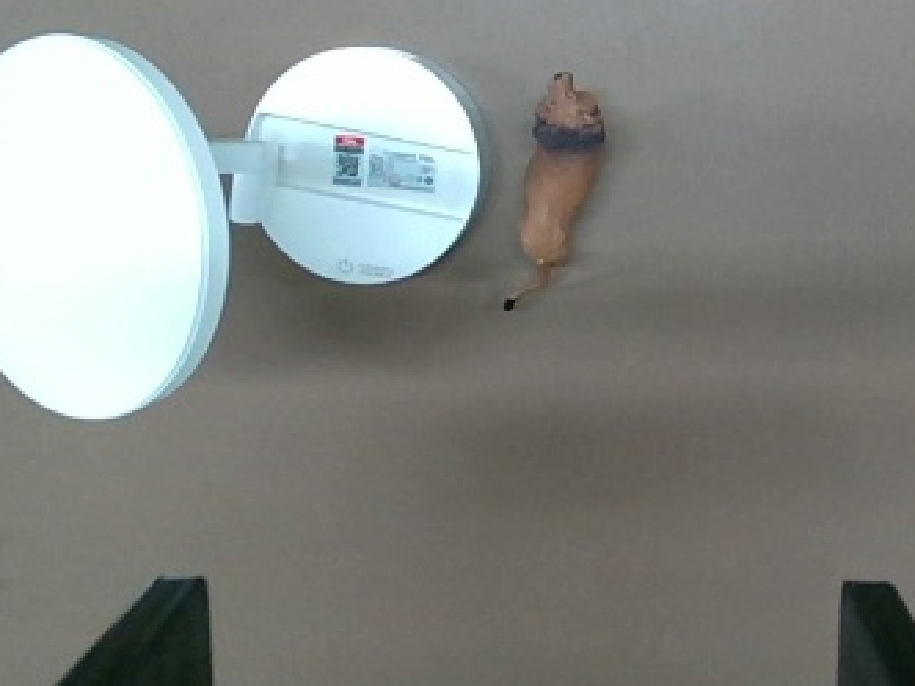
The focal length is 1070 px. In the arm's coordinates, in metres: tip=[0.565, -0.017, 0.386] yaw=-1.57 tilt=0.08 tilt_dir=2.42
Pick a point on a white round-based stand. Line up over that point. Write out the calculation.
White round-based stand: pixel (86, 232)
Where the gripper would land: (617, 207)
Error right in the picture ≈ -0.151 m
Error up in the picture ≈ 0.032 m, ignoring height (the point only appears below the landing spot because of the viewpoint)
Picture right, in the arm's axes = (cos(yaw), sin(yaw)) = (cos(-1.57), sin(-1.57)) = (0.001, -1.000)
Picture up, in the arm's axes = (-sin(yaw), cos(yaw)) = (1.000, 0.001)
Move = error right × picture right + error up × picture up = -0.151 × (0.001, -1.000) + 0.032 × (1.000, 0.001) = (0.032, 0.151) m
New position = tip + move = (0.565, -0.017) + (0.032, 0.151) = (0.597, 0.134) m
Length of the move = √(0.032² + 0.151²) = 0.154 m
Lined up before the move (within 0.02 m)? 0.154 ≥ 0.02, so no
